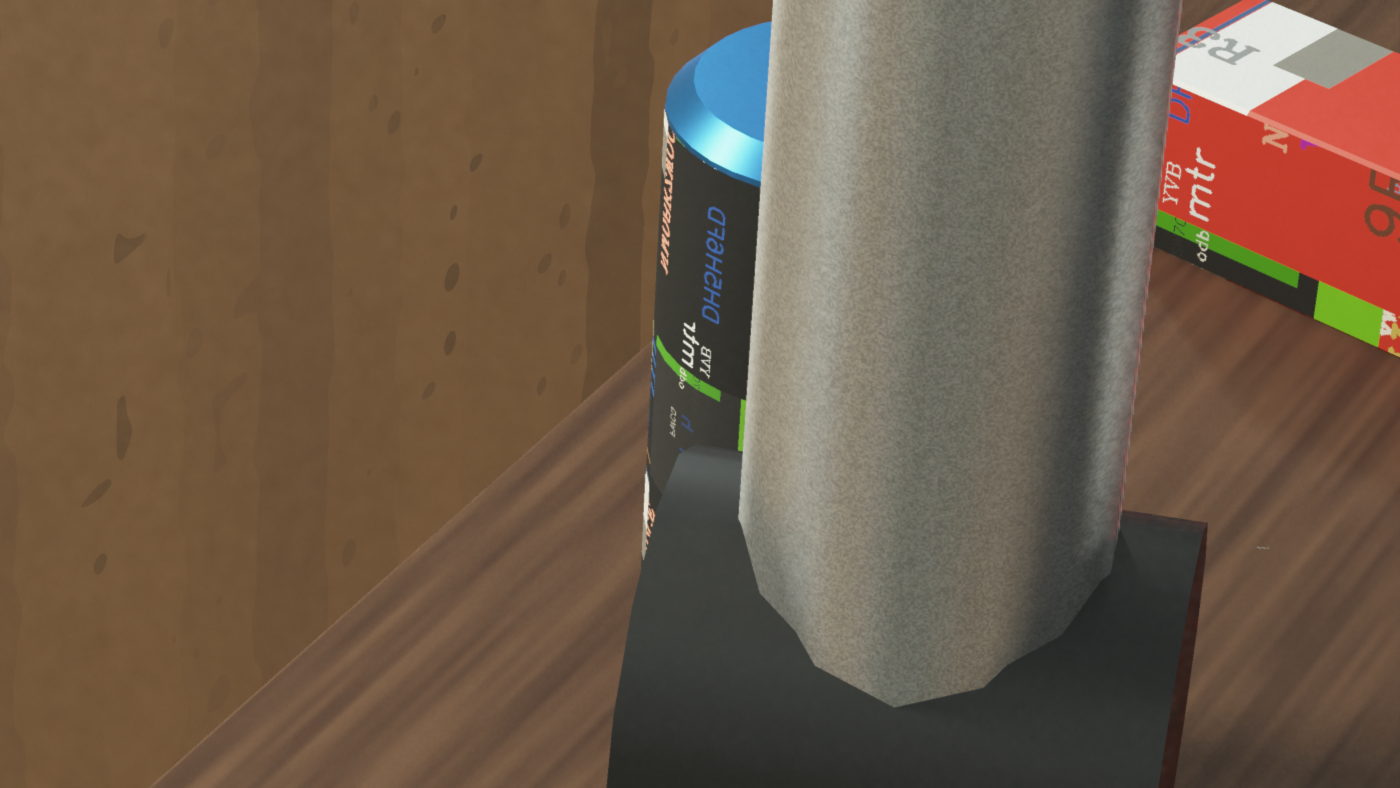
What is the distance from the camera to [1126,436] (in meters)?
0.577

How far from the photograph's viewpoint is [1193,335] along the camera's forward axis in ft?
2.893

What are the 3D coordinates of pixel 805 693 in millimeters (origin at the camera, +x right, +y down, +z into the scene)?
(14, 39, 583)

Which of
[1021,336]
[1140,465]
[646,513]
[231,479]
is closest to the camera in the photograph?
[1021,336]

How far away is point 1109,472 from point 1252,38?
1.130ft

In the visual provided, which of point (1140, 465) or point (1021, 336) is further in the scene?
point (1140, 465)

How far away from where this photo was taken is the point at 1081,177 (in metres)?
0.545

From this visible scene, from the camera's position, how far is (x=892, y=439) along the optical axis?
0.562m

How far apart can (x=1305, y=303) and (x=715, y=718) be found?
1.087ft

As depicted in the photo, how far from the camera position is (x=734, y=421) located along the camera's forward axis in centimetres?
68.2

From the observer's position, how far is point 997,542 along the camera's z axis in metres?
0.568

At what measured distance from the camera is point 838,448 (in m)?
0.566

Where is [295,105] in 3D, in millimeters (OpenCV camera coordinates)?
(-118, -85, 1325)

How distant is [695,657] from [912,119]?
0.085 metres

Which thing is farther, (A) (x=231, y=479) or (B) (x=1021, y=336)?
(A) (x=231, y=479)

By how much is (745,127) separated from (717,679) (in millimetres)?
110

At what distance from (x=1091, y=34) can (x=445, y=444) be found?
3.143ft

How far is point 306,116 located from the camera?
1.333 metres

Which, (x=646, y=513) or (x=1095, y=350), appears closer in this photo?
(x=1095, y=350)

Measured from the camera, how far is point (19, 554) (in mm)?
1262

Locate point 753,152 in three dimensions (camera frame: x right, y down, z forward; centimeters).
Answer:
(0.8, -3.5, 66.1)

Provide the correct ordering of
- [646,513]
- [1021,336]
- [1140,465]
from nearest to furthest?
[1021,336] < [646,513] < [1140,465]

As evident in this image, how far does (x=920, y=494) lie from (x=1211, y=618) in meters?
0.245
